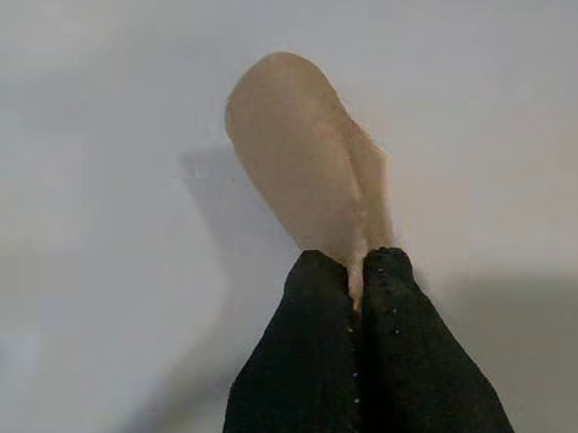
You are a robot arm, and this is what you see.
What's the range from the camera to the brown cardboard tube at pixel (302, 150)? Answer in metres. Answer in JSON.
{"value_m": 0.109}
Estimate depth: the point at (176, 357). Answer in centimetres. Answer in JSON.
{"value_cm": 10.4}
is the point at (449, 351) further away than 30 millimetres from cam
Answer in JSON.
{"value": true}
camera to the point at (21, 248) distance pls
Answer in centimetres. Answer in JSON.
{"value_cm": 12.4}
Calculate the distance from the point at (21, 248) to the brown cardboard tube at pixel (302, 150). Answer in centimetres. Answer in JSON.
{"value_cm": 7.4}
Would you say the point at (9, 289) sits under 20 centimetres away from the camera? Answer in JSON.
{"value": true}
